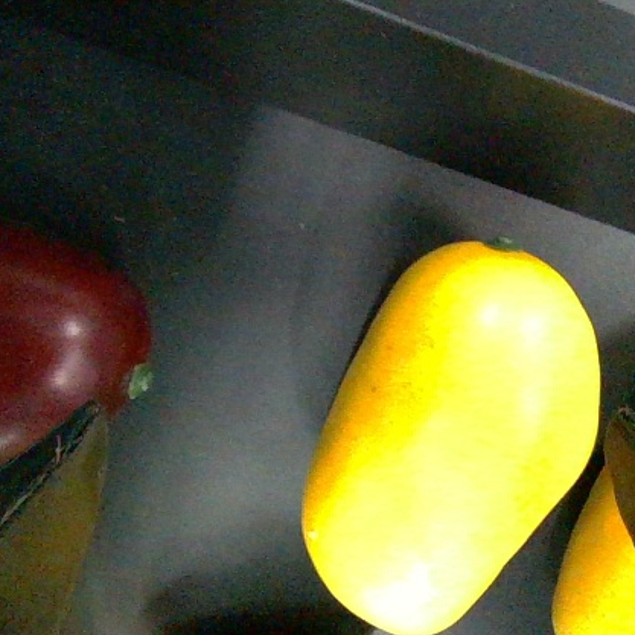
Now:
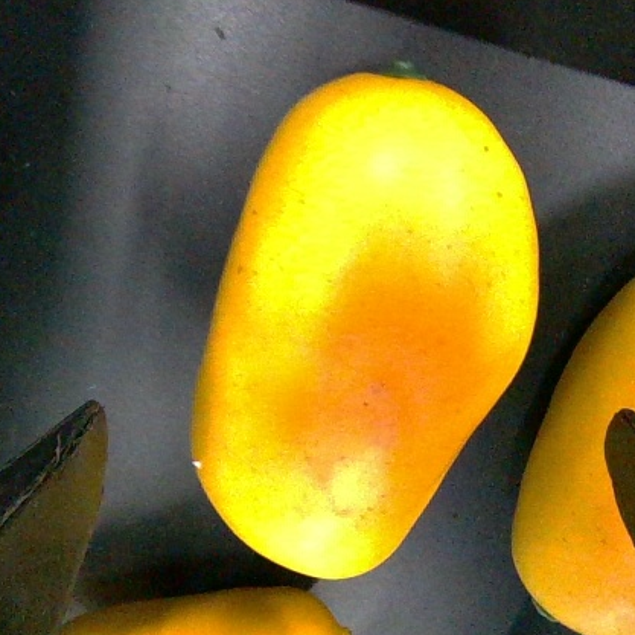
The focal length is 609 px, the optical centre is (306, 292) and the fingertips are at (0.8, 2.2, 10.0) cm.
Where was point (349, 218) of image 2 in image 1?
[463, 360]
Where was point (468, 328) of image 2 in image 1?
[543, 448]
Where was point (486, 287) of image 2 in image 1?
[560, 418]
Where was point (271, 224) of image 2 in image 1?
[401, 359]
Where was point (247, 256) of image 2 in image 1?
[379, 380]
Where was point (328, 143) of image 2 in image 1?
[450, 300]
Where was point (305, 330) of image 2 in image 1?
[417, 440]
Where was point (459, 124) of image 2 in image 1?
[550, 293]
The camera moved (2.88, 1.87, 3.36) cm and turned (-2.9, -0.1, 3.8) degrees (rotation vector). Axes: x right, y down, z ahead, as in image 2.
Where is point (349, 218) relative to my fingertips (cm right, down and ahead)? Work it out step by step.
Match in image 1: (463, 360)
Lens distortion: small
Without the rotation = (463, 360) rotated by (2.9, 0.1, -3.8) degrees = (467, 318)
Disparity in x = 467 − 349 = 118 px
Pixels from centre = 467 − 306 = 161 px
Depth = (focal length × move right − pixels from centre × move ahead) / disparity = (609 × 2.88 − 161 × 3.36) / 118 = (1753.92 − 540.96) / 118 = 1212.96 / 118 = 10.3 cm
Right of the camera = (x − centre x) × depth / focal length = (349 − 306) × 10.3 / 609 = 0.7 cm
Down from the camera = (y − centre y) × depth / focal length = (218 − 292) × 10.3 / 609 = -1.3 cm
Offset = (right, down, depth) − fingertips = (0.7, -1.3, 10.3) − (0.8, 2.2, 10.0) = (-0.1, -3.5, 0.3) cm
Between the fingers? no
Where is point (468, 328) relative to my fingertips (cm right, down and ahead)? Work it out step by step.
Match in image 1: (543, 448)
Lens distortion: small
Without the rotation = (543, 448) rotated by (2.9, 0.1, -3.8) degrees = (550, 400)
Disparity in x = 550 − 468 = 82 px
Pixels from centre = 550 − 306 = 244 px
Depth = (focal length × move right − pixels from centre × move ahead) / disparity = (609 × 2.88 − 244 × 3.36) / 82 = (1753.92 − 819.84) / 82 = 934.08 / 82 = 11.4 cm
Right of the camera = (x − centre x) × depth / focal length = (468 − 306) × 11.4 / 609 = 3.0 cm
Down from the camera = (y − centre y) × depth / focal length = (328 − 292) × 11.4 / 609 = 0.7 cm
Offset = (right, down, depth) − fingertips = (3.0, 0.7, 11.4) − (0.8, 2.2, 10.0) = (2.2, -1.5, 1.4) cm
Between the fingers? no
